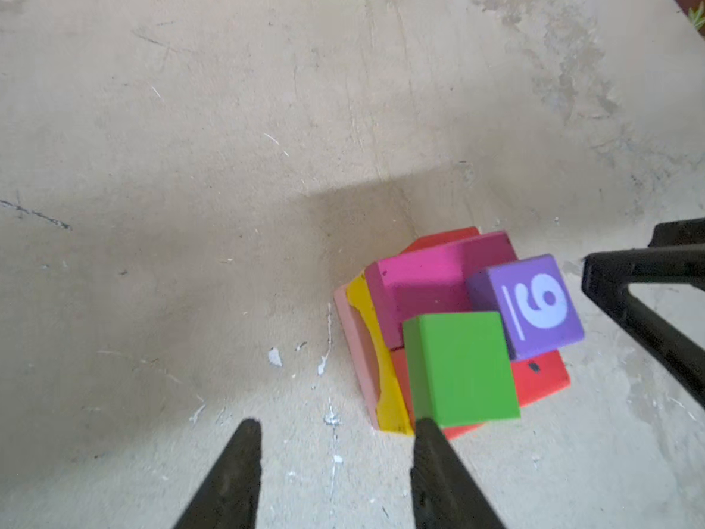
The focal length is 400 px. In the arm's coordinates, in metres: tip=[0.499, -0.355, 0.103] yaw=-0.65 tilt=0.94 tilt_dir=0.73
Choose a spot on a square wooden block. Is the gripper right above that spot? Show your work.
Square wooden block: at (457, 365)
Spot straight below the gripper: (281, 438)
Offset right in the picture ≈ 0.043 m
Offset up in the picture ≈ 0.020 m
Picture right, in the arm's axes = (cos(yaw), sin(yaw)) = (cos(-0.65), sin(-0.65)) = (0.796, -0.605)
Picture up, in the arm's axes = (-sin(yaw), cos(yaw)) = (0.605, 0.796)
Move = offset right × picture right + offset up × picture up = 0.043 × (0.796, -0.605) + 0.020 × (0.605, 0.796) = (0.046, -0.010) m
Target = tip + move = (0.499, -0.355) + (0.046, -0.010) = (0.545, -0.365) m
Length of the move = √(0.046² + (-0.010)²) = 0.047 m
Lined up (within 0.02 m)? 0.047 ≥ 0.02, so no
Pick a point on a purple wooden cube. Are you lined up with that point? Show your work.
Purple wooden cube: at (535, 308)
Spot straight below the gripper: (281, 438)
Offset right in the picture ≈ 0.073 m
Offset up in the picture ≈ 0.038 m
Picture right, in the arm's axes = (cos(yaw), sin(yaw)) = (cos(-0.65), sin(-0.65)) = (0.796, -0.605)
Picture up, in the arm's axes = (-sin(yaw), cos(yaw)) = (0.605, 0.796)
Move = offset right × picture right + offset up × picture up = 0.073 × (0.796, -0.605) + 0.038 × (0.605, 0.796) = (0.081, -0.014) m
Target = tip + move = (0.499, -0.355) + (0.081, -0.014) = (0.580, -0.369) m
Length of the move = √(0.081² + (-0.014)²) = 0.082 m
Lined up (within 0.02 m)? 0.082 ≥ 0.02, so no
